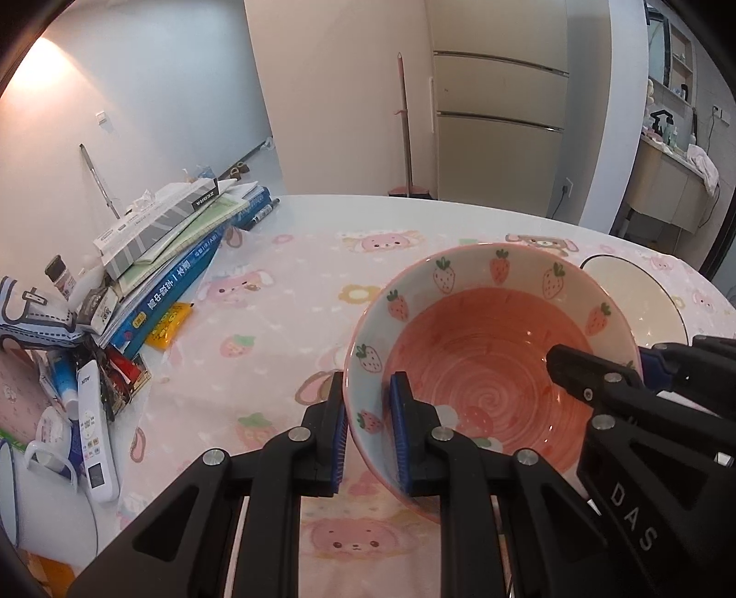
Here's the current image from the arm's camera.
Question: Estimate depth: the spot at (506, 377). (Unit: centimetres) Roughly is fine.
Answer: 14 centimetres

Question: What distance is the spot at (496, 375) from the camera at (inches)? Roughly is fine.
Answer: 5 inches

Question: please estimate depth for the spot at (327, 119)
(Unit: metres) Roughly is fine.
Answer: 1.30 metres

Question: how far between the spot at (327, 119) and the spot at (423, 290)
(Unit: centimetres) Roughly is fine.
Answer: 157 centimetres

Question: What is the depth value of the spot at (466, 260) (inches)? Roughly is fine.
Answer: 5 inches

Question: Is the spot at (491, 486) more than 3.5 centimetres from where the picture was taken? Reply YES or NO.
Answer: YES

